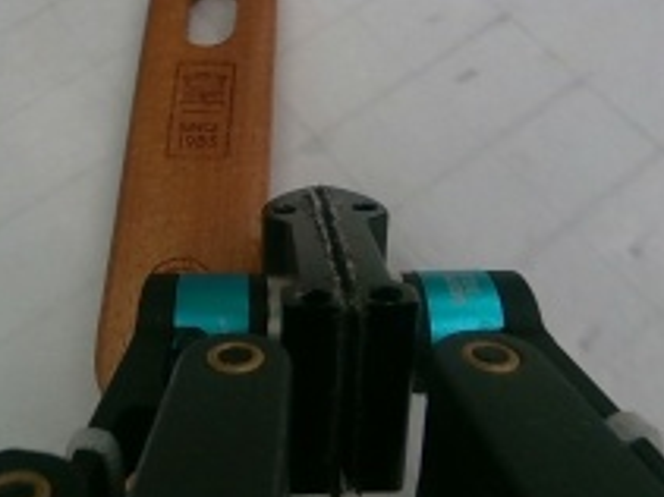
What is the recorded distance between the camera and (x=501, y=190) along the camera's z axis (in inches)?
4.78

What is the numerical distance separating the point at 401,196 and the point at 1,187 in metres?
0.07

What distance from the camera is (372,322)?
0.242 ft

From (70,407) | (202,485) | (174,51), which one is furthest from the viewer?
(174,51)

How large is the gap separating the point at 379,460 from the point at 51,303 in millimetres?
61

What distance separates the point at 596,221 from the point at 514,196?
0.045 feet

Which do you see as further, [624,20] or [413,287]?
[624,20]

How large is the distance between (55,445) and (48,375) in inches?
0.42

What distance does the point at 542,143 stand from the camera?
12.6 cm

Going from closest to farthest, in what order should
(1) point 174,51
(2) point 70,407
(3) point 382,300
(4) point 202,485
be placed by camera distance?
(4) point 202,485
(3) point 382,300
(2) point 70,407
(1) point 174,51

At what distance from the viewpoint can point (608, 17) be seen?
138 mm

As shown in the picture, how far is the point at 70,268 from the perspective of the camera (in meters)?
0.11

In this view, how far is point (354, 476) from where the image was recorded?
0.08 meters

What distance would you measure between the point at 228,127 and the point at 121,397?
0.06m

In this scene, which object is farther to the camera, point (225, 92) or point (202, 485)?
point (225, 92)

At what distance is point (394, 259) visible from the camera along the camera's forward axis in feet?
0.38

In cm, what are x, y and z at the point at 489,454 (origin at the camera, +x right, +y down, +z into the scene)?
(1.3, 1.7, 5.9)

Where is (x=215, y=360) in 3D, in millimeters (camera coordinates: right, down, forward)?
(-12, 11, 67)

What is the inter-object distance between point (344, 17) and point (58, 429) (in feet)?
0.30

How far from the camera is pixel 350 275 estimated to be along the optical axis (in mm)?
79

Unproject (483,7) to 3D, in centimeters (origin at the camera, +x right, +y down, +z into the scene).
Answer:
(2.9, -4.8, 13.8)

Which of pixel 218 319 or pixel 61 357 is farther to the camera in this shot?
pixel 61 357

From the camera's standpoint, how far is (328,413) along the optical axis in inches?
3.01
